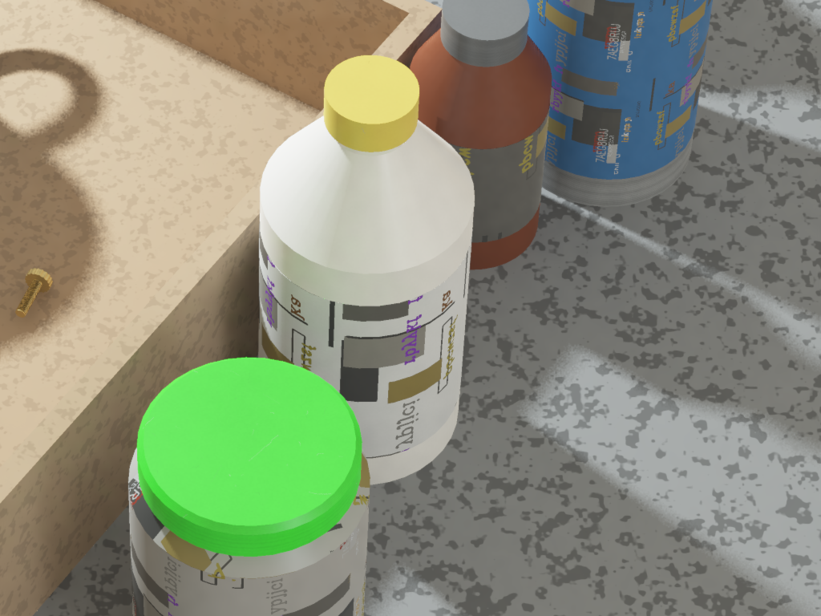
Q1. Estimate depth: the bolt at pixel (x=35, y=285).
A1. Roughly 129 cm

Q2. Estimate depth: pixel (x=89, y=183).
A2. Roughly 133 cm

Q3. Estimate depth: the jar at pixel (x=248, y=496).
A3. Roughly 110 cm

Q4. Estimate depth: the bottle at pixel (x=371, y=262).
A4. Roughly 116 cm

